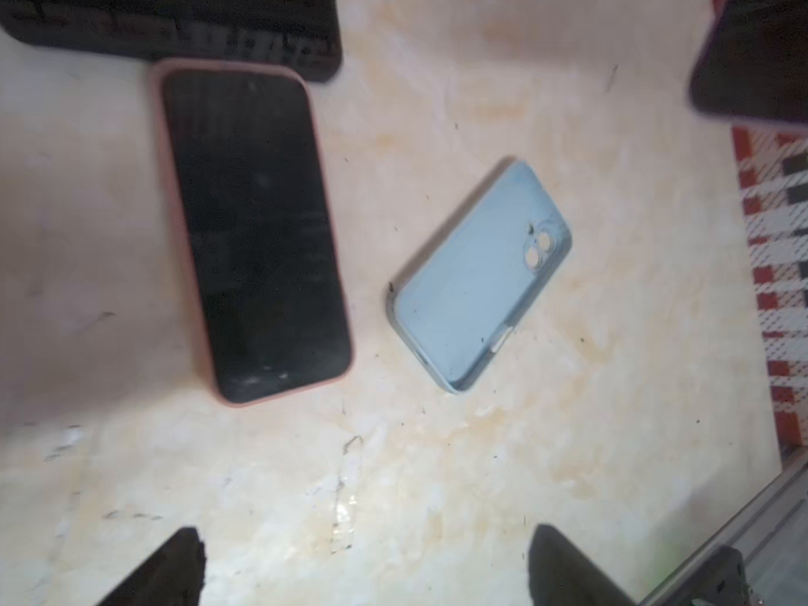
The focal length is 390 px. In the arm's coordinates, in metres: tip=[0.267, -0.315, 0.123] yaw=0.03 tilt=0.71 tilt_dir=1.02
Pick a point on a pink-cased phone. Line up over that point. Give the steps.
Pink-cased phone: pixel (255, 232)
Going straight down, the gripper lands at: (265, 463)
Error right in the image ≈ -0.010 m
Error up in the image ≈ 0.104 m
Image right, in the arm's axes = (cos(yaw), sin(yaw)) = (cos(0.03), sin(0.03)) = (1.000, 0.030)
Image up, in the arm's axes = (-sin(yaw), cos(yaw)) = (-0.030, 1.000)
Move = error right * image right + error up * image up = -0.010 * (1.000, 0.030) + 0.104 * (-0.030, 1.000) = (-0.013, 0.104) m
New position = tip + move = (0.267, -0.315) + (-0.013, 0.104) = (0.254, -0.211) m
Distance to move = sqrt((-0.013)^2 + 0.104^2) = 0.105 m
Already lined up (within 0.02 m)? 0.105 >= 0.02, so no
